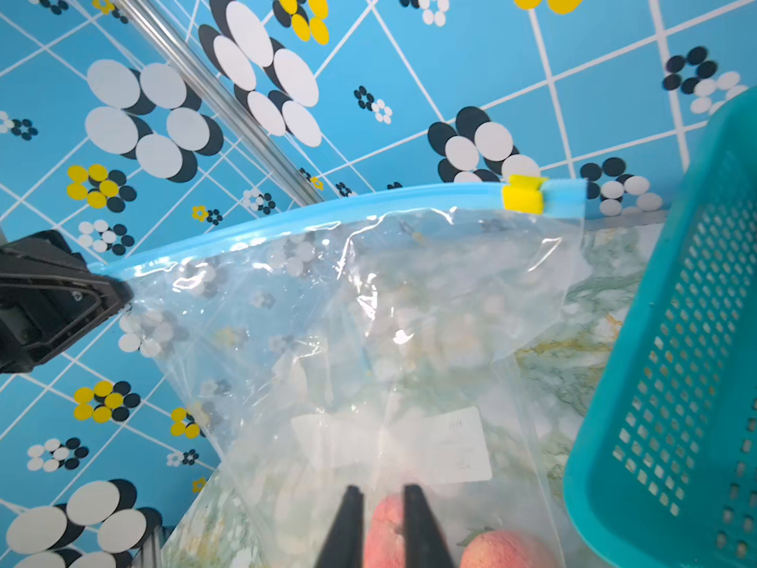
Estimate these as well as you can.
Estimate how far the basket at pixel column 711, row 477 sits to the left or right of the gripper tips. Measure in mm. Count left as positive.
-221
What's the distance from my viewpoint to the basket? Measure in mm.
232
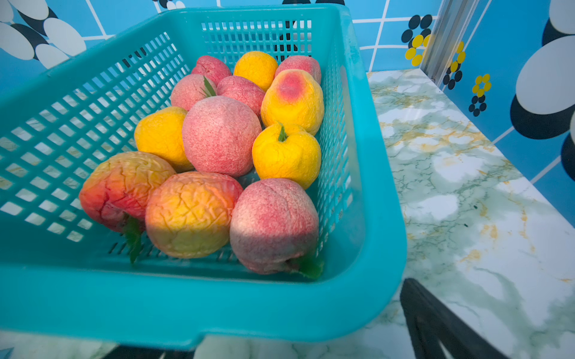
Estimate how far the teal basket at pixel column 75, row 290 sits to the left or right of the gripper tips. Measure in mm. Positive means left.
72
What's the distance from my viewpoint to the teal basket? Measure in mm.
64
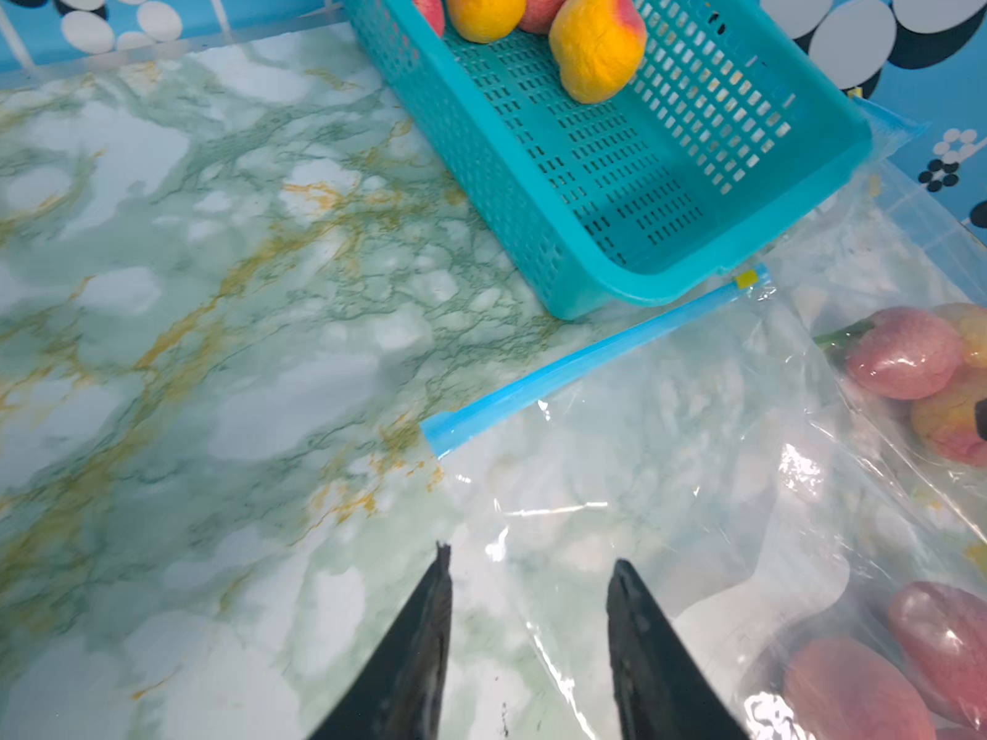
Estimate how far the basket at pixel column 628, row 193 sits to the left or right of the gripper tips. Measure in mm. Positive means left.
-88
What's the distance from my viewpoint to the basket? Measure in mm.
343
